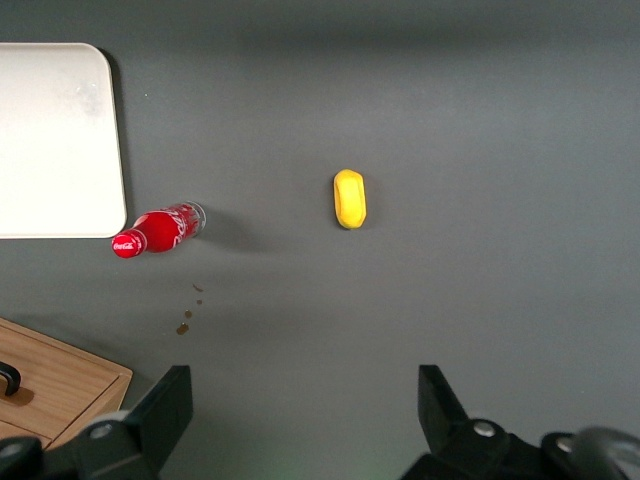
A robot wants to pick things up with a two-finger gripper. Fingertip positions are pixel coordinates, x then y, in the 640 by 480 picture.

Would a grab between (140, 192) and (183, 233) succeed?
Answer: No

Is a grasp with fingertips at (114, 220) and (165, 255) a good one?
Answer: Yes

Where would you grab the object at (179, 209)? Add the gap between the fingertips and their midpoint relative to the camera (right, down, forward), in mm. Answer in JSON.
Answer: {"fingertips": [[134, 216], [155, 257]], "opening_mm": 50, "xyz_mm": [-198, -4, 421]}

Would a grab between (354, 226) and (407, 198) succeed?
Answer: No

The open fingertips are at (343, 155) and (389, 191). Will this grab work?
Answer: No

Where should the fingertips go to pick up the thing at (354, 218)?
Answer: [[327, 200], [370, 197]]

